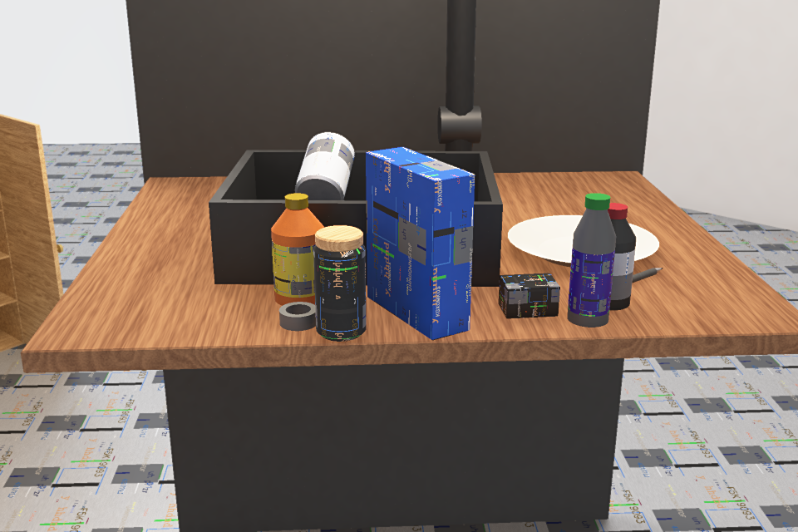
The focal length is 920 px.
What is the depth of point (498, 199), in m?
1.259
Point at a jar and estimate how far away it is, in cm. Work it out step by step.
Location: (340, 283)
Opposite edges: (339, 225), (340, 341)
Size in pixels = sqrt((340 - 339)^2 + (341 - 225)^2) = 116 px
Real size: about 13.9 cm
Depth = focal length * real size / size in pixels = 920 * 13.9 / 116 = 110.2 cm
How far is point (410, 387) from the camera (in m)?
2.012
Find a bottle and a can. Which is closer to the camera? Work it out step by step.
Bottle: at (294, 252), depth: about 118.2 cm
Can: at (326, 168), depth: about 134.8 cm
Depths: 118.2 < 134.8
Closer to the camera: bottle
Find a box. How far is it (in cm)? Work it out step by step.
Location: (420, 240)
Opposite edges: (420, 154), (420, 332)
Size in pixels = 332 - 154 = 178 px
Real size: about 22.1 cm
Depth = focal length * real size / size in pixels = 920 * 22.1 / 178 = 114.2 cm
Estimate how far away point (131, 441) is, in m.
2.484
